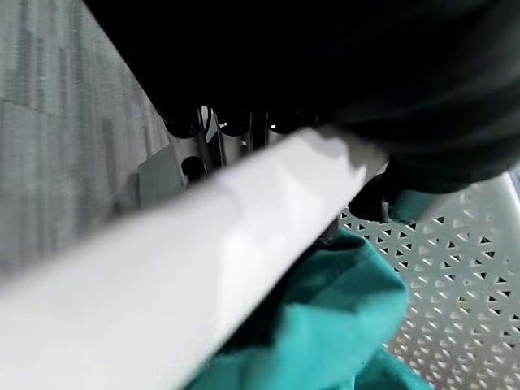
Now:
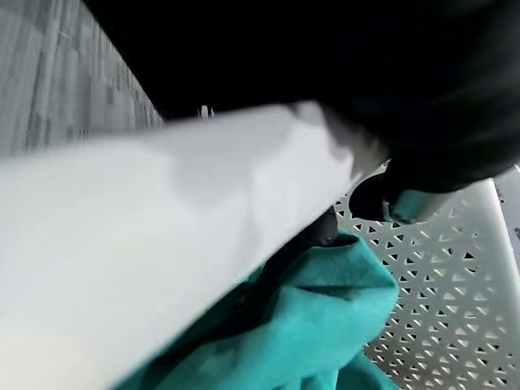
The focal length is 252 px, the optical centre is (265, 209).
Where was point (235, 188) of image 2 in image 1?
out of view
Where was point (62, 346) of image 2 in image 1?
out of view
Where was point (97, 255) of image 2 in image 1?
out of view
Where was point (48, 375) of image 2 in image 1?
out of view
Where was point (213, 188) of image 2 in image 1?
out of view
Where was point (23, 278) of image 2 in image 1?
out of view
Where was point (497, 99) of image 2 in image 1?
on the gripper
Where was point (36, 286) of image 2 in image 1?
out of view
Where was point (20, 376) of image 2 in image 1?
out of view
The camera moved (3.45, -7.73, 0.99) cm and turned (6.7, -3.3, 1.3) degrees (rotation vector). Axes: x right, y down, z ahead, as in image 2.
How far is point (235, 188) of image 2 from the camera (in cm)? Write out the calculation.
Same point in image 1: out of view, so can't triangulate
Depth by eye ≈ 6.0 cm
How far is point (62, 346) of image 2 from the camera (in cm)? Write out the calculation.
Same point in image 1: out of view, so can't triangulate
Depth by eye ≈ 4.5 cm
